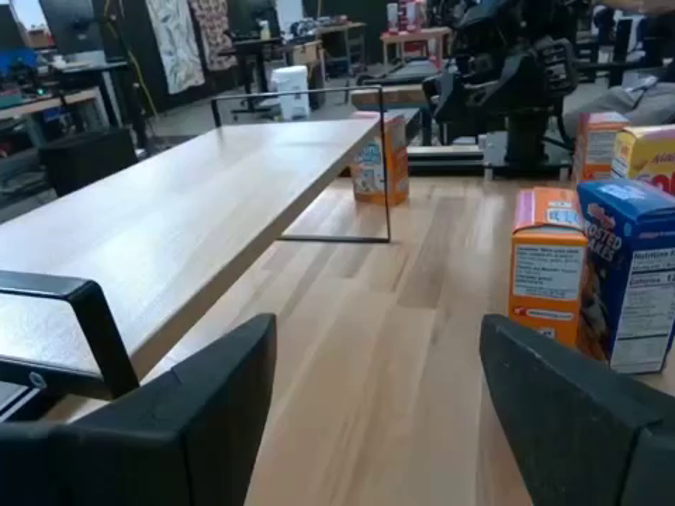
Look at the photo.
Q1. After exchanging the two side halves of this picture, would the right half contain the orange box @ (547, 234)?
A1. No.

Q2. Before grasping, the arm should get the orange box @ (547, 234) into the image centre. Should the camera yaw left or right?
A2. Right.

